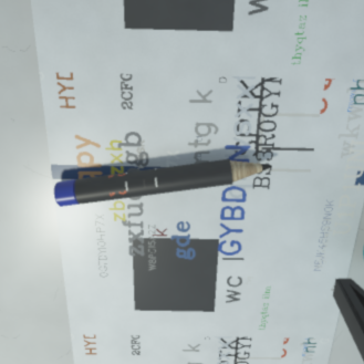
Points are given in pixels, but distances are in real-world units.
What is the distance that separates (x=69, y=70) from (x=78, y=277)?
0.503ft

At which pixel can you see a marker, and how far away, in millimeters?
[154, 182], 266 millimeters

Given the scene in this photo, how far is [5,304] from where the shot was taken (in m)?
0.331

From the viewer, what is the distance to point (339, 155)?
0.274 m

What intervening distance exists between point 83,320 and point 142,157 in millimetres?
148

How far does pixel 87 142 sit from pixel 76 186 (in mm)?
30

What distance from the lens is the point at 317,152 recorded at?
27.3 centimetres

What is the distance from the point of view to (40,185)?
11.33 inches

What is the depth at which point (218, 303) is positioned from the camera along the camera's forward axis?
1.069ft

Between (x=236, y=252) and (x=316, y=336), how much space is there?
0.107m

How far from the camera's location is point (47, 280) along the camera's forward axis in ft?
1.052

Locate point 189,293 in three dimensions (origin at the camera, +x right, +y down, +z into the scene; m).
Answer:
(0.006, 0.086, 0.322)

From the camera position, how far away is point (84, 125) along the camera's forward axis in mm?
268

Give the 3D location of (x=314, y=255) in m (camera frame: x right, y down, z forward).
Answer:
(0.098, 0.054, 0.306)

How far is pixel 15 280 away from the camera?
32.1 cm
